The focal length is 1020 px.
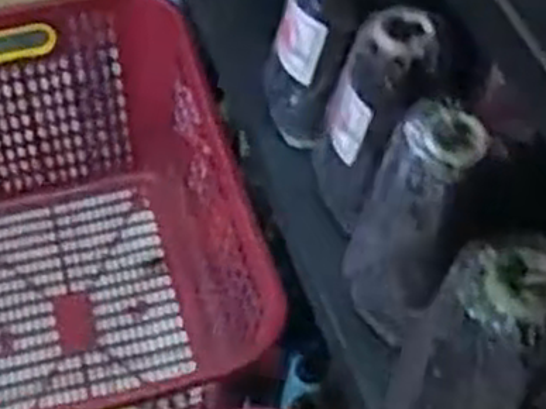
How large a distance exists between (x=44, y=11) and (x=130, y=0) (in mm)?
105

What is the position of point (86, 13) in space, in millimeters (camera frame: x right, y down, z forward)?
(-226, -232, 1214)

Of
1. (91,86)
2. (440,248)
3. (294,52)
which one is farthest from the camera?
(91,86)

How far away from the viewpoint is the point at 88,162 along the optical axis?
1363 millimetres

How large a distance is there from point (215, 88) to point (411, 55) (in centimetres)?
56.9

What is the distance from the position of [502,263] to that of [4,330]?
86.2 centimetres

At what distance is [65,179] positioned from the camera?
1366mm

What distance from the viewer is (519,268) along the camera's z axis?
549mm

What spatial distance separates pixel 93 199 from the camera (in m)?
1.38

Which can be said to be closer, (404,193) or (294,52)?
(404,193)

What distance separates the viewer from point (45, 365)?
125.4cm

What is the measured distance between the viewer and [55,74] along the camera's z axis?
1.26 m

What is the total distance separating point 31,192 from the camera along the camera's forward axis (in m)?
1.36

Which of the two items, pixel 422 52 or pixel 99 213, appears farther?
pixel 99 213

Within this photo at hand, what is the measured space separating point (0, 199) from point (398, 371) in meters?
0.83

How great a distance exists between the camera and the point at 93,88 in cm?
129.4

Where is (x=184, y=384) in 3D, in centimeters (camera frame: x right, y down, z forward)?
(-8.4, 16.7, 96.1)

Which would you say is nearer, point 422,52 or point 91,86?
point 422,52

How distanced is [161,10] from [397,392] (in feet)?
2.26

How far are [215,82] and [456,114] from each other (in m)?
0.61

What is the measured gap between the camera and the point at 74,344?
1.27m

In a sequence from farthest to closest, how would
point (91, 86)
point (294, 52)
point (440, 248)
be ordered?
point (91, 86), point (294, 52), point (440, 248)

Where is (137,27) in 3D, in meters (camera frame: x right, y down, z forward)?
(-0.167, -0.218, 1.236)
